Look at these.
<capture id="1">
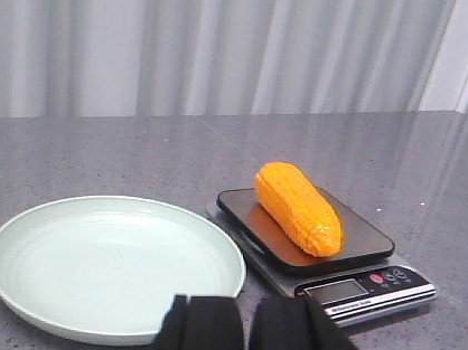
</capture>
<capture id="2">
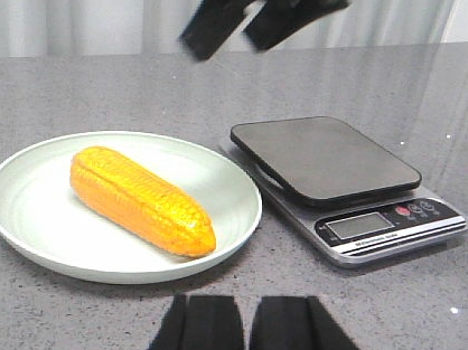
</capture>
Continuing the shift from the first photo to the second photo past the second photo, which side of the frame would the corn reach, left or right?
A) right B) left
B
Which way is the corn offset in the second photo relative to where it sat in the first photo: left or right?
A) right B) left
B
